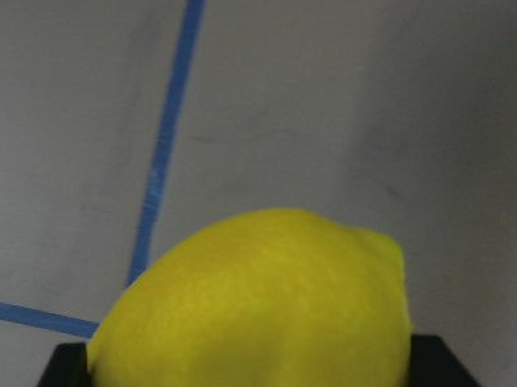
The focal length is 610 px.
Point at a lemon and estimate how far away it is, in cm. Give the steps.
Location: (259, 344)
Edge pixels: (96, 333), (409, 333)
Apparent size = 409 - 96 = 313 px
Real size ≈ 7.8 cm
Distance = focal length · real size / apparent size = 610 · 7.8 / 313 = 15.2 cm
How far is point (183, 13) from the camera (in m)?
0.33
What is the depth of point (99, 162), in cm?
33.8
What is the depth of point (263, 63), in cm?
33.5
